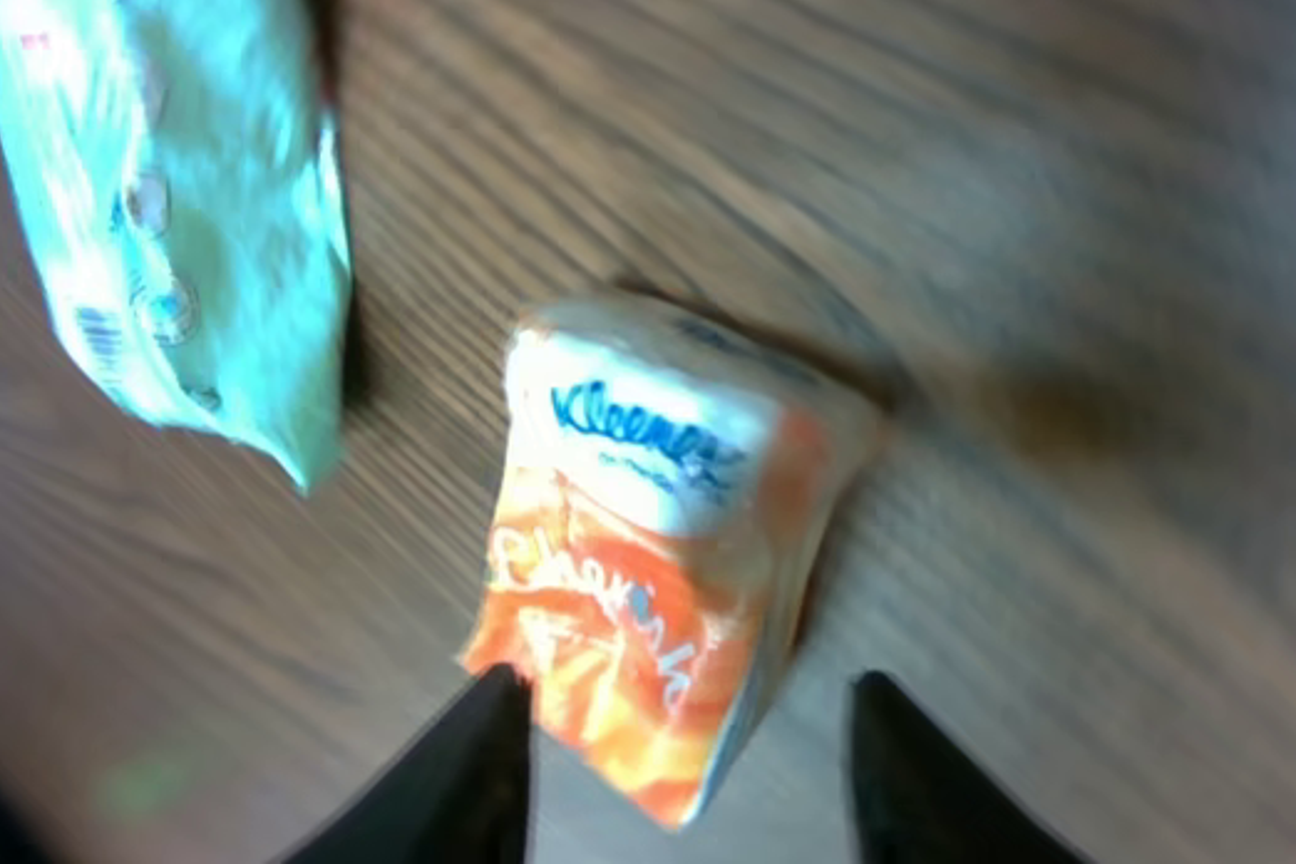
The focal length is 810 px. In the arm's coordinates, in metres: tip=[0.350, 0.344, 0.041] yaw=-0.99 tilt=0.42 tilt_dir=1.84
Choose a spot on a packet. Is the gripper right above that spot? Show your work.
Packet: pixel (686, 443)
Spot straight below the gripper: (753, 642)
Gap right in the picture ≈ -0.010 m
Gap up in the picture ≈ 0.027 m
Picture right, in the arm's axes = (cos(yaw), sin(yaw)) = (cos(-0.99), sin(-0.99)) = (0.549, -0.836)
Picture up, in the arm's axes = (-sin(yaw), cos(yaw)) = (0.836, 0.549)
Move = gap right × picture right + gap up × picture up = -0.010 × (0.549, -0.836) + 0.027 × (0.836, 0.549) = (0.017, 0.023) m
New position = tip + move = (0.350, 0.344) + (0.017, 0.023) = (0.367, 0.367) m
Length of the move = √(0.017² + 0.023²) = 0.029 m
Lined up (within 0.02 m)? 0.029 ≥ 0.02, so no
